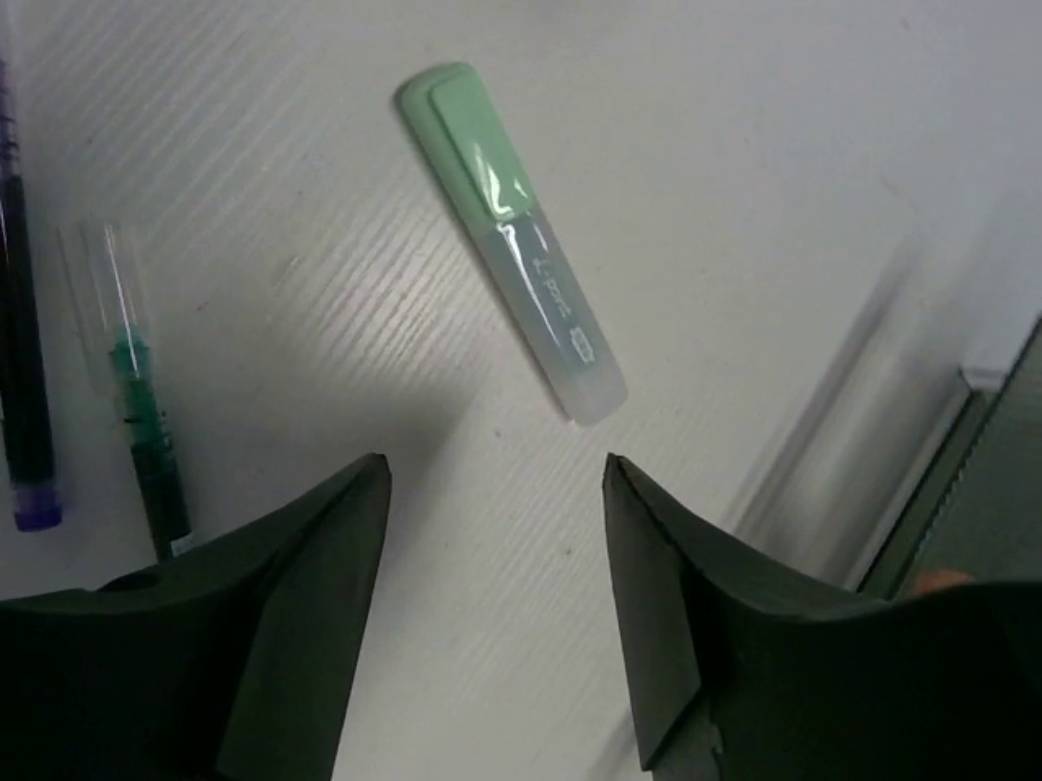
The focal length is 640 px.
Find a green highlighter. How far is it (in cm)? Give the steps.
Position in the image: (446, 106)
Edges: (428, 72), (612, 411)
Span in the image = sqrt((612 - 428)**2 + (411 - 72)**2) = 386 px
True span ~ 11.8 cm
Distance from the camera = focal length * true span / span in the image = 640 * 11.8 / 386 = 19.6 cm
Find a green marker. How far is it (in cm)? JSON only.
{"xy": [100, 259], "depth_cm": 15.9}
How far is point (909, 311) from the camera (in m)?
0.291
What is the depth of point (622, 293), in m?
0.225
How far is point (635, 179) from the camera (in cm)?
22.1
